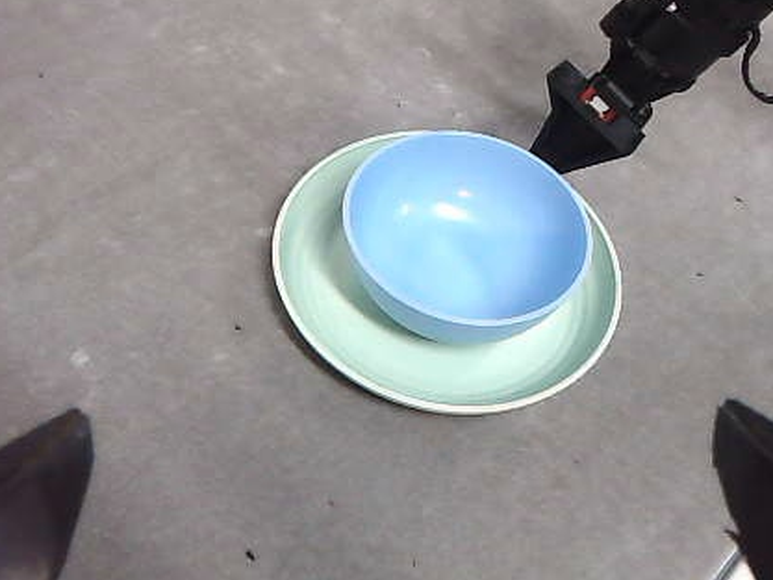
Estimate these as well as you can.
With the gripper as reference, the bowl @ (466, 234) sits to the right.
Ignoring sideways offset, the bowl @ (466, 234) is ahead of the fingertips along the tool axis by 371 mm.
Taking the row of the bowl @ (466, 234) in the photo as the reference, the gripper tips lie below it.
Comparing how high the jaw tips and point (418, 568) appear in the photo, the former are higher.
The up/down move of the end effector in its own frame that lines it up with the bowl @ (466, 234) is 112 mm down.
